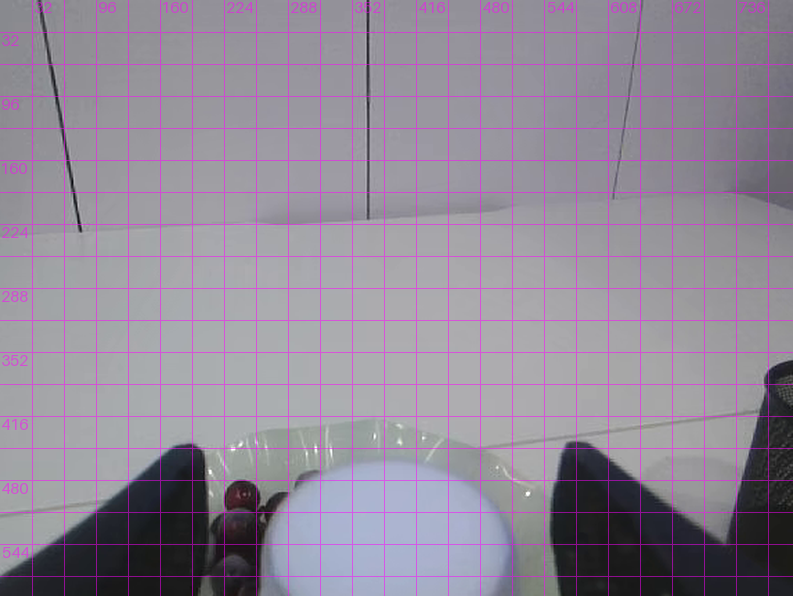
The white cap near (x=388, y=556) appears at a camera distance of 0.097 m.
